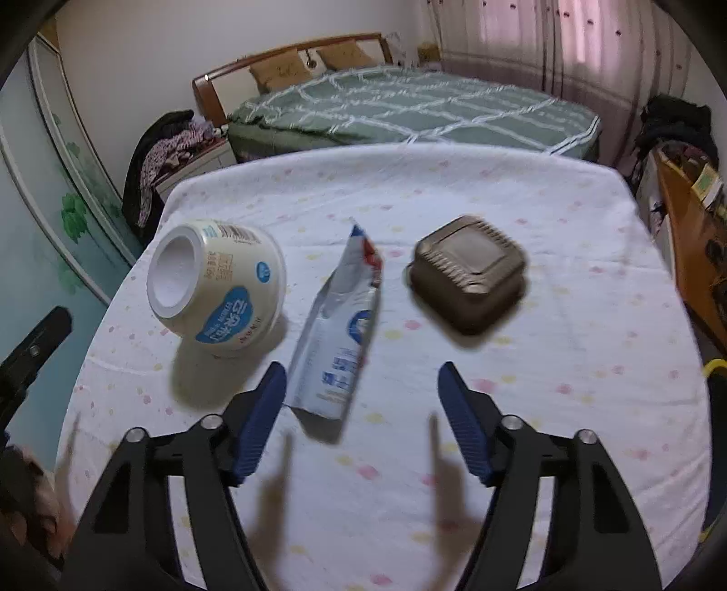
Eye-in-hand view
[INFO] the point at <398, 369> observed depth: 150 millimetres
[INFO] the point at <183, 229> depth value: 131 millimetres
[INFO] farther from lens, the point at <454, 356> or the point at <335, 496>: the point at <454, 356>
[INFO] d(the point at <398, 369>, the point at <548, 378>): 89 millimetres
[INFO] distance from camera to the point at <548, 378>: 128 millimetres
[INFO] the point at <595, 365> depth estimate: 124 millimetres
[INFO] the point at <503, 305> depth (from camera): 155 millimetres
